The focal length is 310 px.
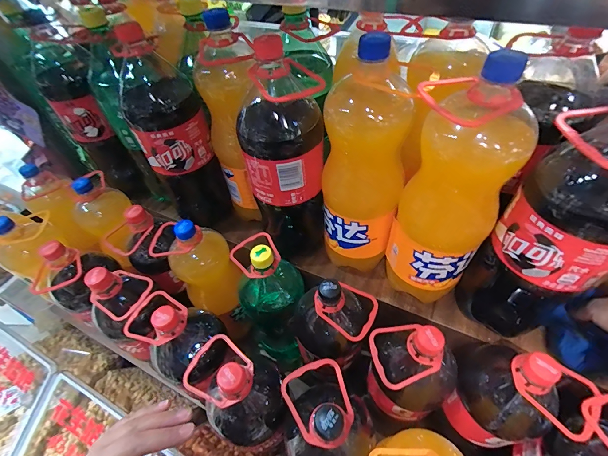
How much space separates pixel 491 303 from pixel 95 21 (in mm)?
656

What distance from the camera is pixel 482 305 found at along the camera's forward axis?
408 mm

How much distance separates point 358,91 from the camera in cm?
30.4

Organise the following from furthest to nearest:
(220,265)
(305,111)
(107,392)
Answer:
(107,392)
(220,265)
(305,111)

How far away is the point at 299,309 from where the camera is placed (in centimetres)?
44.5

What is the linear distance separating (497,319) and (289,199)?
313 mm

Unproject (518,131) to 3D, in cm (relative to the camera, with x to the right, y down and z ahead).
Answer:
(18.6, -8.4, 26.6)

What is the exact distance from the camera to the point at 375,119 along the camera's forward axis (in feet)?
1.019

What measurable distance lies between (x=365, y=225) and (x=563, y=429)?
0.918ft

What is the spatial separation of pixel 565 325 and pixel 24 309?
1.608 m

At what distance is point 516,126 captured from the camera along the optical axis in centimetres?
26.7

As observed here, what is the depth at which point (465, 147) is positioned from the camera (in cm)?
27.7

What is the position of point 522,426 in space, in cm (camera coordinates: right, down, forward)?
(24.7, 22.5, 34.7)

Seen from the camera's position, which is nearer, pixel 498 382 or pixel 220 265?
pixel 498 382

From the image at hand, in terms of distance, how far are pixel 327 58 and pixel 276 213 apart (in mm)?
238

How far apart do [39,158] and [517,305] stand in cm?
87.7

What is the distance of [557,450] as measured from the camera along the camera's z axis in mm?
340

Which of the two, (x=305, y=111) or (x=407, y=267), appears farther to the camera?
(x=407, y=267)

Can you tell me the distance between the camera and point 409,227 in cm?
37.3

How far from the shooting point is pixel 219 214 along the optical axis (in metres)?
0.586

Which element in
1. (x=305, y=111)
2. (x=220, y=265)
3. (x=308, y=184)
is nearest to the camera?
(x=305, y=111)

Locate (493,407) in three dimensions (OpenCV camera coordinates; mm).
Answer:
(220, 209, 356)

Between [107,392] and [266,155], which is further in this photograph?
[107,392]
